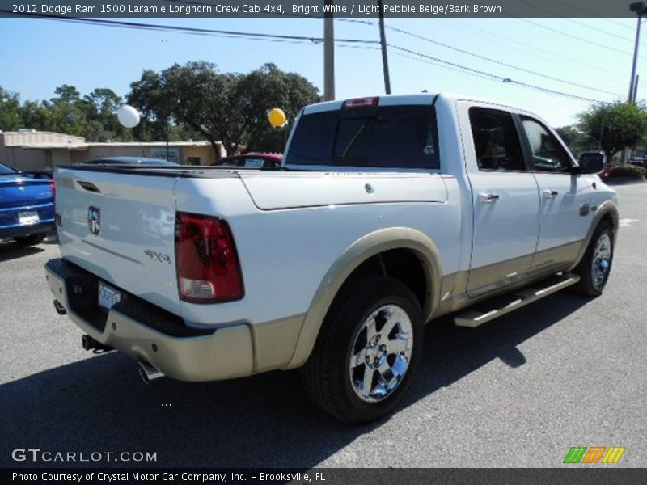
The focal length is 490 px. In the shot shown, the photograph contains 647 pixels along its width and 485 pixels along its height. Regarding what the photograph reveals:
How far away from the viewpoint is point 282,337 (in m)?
2.26

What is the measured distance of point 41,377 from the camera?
329 centimetres

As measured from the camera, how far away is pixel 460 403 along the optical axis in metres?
3.04

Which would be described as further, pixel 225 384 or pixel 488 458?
pixel 225 384

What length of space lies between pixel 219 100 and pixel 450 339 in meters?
34.0

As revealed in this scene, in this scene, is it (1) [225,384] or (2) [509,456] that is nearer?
(2) [509,456]

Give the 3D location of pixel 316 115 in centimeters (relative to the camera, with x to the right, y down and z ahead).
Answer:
(-6, -110, 419)

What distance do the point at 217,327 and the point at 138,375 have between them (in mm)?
1599

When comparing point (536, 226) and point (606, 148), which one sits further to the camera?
point (606, 148)

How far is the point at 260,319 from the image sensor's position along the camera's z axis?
216 centimetres

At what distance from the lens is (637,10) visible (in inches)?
1558

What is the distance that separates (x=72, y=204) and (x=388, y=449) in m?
2.33

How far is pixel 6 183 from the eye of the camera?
6.60m

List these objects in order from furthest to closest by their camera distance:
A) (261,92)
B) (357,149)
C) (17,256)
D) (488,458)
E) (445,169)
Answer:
1. (261,92)
2. (17,256)
3. (357,149)
4. (445,169)
5. (488,458)

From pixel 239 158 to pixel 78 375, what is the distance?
28.9ft

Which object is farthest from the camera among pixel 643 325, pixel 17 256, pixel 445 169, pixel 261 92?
pixel 261 92

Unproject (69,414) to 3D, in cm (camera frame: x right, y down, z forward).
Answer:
(-149, 101, 285)

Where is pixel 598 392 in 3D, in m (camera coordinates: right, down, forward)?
(1.81, 0.99, 3.20)

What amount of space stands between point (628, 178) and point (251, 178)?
114 ft

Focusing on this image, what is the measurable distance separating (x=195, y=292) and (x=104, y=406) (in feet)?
4.58

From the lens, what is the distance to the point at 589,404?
3.05 m

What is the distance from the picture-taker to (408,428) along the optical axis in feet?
9.12

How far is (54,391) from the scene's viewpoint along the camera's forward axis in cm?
311
